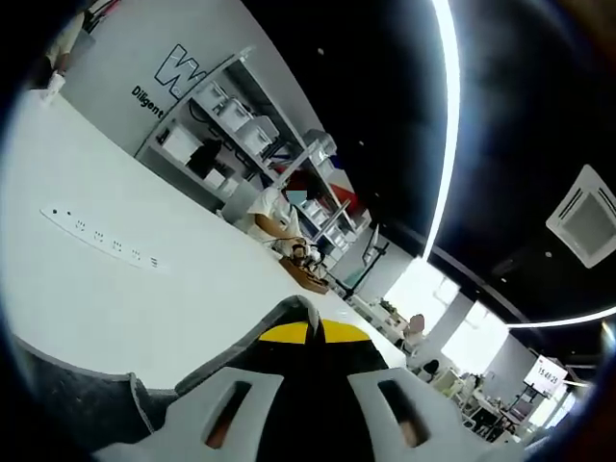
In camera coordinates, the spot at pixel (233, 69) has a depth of 1.54 meters.
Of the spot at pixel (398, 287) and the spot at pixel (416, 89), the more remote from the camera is the spot at pixel (398, 287).
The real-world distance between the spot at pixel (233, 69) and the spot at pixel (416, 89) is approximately 1.94 meters.
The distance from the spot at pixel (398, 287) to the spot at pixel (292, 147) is 4.52 meters.
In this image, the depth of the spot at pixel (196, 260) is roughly 0.44 meters.
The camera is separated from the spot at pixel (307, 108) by 2.80 meters.
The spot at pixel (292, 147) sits 2.76 meters from the camera.
